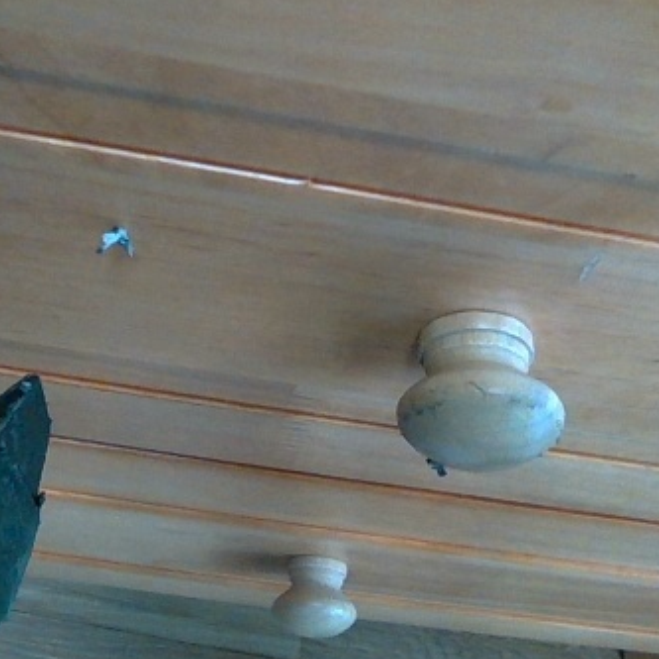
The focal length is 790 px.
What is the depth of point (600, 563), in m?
0.210
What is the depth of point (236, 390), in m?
0.148
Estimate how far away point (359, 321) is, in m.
0.124
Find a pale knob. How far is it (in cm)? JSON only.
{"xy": [309, 610], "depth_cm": 23.0}
